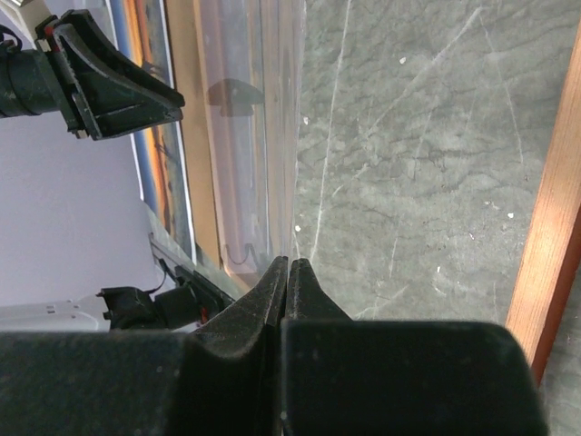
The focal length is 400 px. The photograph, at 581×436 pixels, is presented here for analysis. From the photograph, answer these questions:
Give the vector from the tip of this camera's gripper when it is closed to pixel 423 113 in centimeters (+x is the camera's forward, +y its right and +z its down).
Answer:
(5.3, 6.8, -7.2)

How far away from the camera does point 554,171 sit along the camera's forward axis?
14.9cm

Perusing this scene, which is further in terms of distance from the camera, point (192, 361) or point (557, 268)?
point (557, 268)

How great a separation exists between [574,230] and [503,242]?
3.7 cm

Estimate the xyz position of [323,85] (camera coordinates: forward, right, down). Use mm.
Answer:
(263, 22, -89)

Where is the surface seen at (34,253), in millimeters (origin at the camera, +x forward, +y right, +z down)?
(767, -486, 68)

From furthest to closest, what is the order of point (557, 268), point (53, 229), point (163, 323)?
1. point (53, 229)
2. point (163, 323)
3. point (557, 268)

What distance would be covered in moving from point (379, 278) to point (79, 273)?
74.1cm

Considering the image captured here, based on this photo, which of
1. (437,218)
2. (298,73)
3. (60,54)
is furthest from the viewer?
(60,54)

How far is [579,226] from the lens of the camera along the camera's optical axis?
0.484 feet

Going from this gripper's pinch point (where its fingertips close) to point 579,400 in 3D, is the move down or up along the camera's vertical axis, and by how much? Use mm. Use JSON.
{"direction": "down", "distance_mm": 64}

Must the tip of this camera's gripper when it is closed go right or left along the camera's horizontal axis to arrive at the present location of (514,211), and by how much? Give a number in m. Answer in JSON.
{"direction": "right", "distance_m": 0.101}

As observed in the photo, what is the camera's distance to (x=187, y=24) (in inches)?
16.25

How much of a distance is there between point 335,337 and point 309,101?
10.42 inches

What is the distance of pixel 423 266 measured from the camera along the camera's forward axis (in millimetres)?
229

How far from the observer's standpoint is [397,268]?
0.249 meters

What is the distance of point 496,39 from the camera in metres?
0.161

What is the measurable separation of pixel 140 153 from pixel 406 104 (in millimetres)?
641

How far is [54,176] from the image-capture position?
75.9 centimetres

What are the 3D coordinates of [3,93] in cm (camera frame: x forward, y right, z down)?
(35.9, -25.6, -11.1)

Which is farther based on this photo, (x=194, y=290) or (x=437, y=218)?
(x=194, y=290)

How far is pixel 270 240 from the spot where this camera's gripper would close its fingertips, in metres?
0.243

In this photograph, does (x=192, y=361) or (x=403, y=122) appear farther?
(x=403, y=122)

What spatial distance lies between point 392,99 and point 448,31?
0.153 ft

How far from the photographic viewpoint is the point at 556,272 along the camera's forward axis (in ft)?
0.508

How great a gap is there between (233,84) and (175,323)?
15.31 inches

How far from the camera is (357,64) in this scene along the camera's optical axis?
0.232 m
